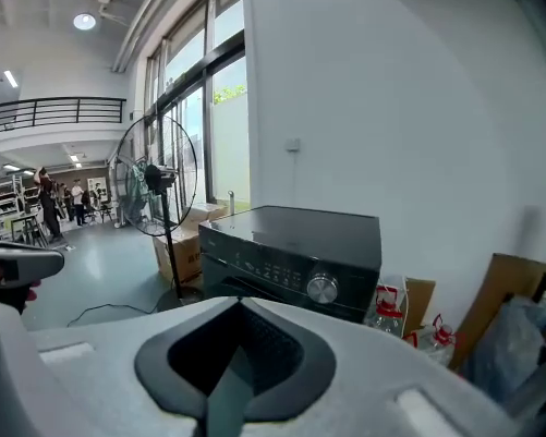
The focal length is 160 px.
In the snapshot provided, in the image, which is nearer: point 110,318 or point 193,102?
point 110,318

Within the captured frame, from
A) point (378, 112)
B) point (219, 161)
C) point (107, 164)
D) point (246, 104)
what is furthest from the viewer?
point (107, 164)

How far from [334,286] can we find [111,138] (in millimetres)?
5013

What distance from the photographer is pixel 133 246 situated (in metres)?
1.998

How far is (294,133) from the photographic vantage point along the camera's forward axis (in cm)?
103.6

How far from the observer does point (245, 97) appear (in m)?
1.484

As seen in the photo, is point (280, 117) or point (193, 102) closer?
point (280, 117)

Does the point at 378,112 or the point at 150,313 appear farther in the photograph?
the point at 150,313

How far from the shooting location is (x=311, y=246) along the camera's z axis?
40.0 centimetres

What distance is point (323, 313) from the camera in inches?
13.60

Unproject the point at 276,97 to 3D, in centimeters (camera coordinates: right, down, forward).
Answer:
(5.1, -86.1, 102.8)

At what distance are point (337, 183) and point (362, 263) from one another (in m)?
0.755

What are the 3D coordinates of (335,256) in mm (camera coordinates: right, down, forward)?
(135, 81, 349)

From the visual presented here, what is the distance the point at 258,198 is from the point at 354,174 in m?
0.702

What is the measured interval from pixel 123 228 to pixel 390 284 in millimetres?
4429

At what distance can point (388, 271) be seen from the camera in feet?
2.985

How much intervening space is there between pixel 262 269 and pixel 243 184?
56.97 inches

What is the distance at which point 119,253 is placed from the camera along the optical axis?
175.2 cm

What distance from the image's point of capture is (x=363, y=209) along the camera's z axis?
0.930 metres

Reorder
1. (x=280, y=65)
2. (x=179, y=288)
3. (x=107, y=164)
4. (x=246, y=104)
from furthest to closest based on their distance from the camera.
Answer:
1. (x=107, y=164)
2. (x=246, y=104)
3. (x=179, y=288)
4. (x=280, y=65)

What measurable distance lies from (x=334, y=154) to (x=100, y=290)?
234.1cm

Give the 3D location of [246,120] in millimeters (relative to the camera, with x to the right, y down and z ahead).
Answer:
(-243, -1022, 1544)

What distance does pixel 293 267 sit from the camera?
1.203ft
